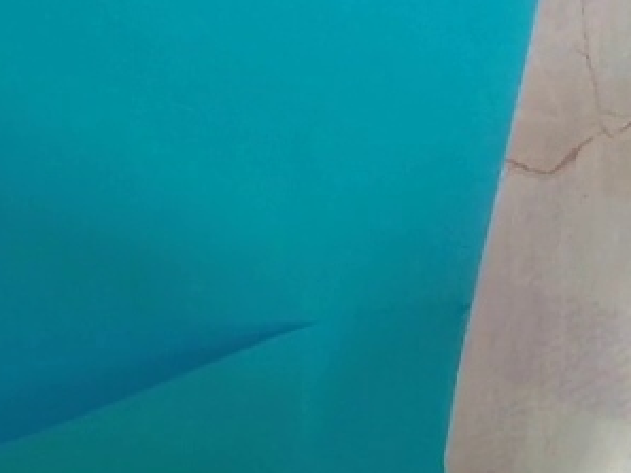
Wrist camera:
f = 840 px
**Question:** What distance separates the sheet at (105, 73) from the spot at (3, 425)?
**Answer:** About 1.2 inches.

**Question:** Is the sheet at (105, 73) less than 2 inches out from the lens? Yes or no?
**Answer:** No.

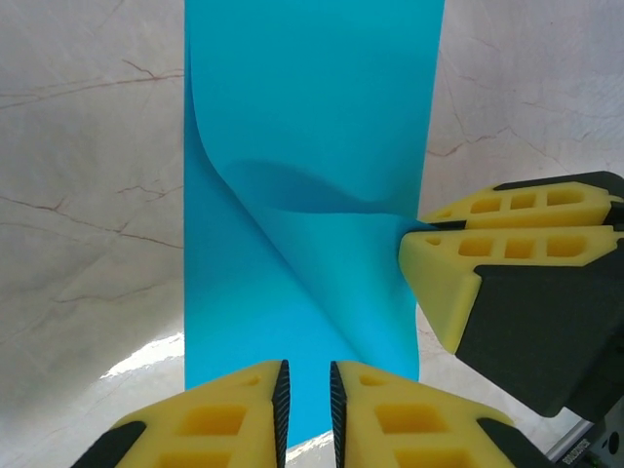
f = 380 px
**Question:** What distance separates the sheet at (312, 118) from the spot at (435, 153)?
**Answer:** About 2.6 inches.

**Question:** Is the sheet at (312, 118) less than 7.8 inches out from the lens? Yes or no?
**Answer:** Yes.

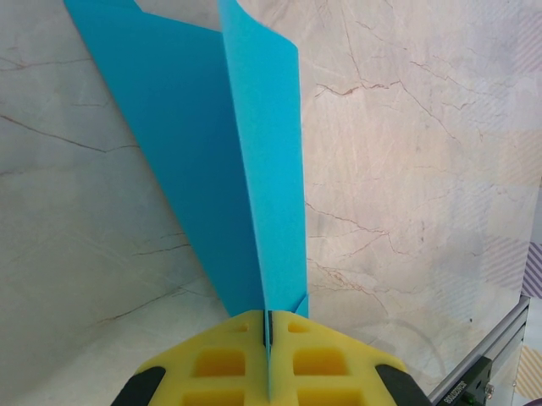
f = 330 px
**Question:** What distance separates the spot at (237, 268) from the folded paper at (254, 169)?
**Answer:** About 1.5 inches.

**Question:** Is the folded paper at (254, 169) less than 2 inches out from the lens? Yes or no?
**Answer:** No.

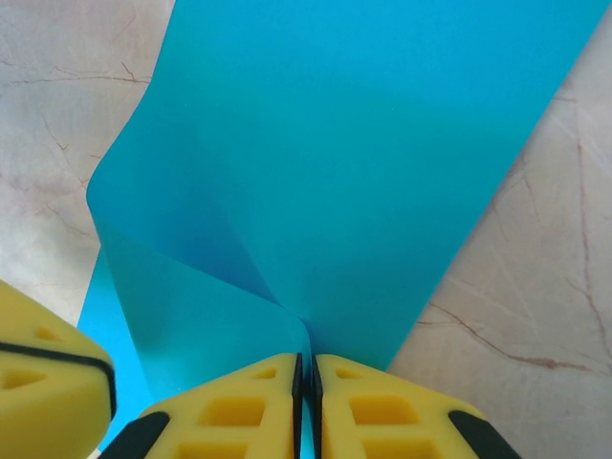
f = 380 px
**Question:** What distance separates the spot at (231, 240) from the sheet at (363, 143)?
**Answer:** About 1.7 inches.

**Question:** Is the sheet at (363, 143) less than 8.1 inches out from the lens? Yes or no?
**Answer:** Yes.

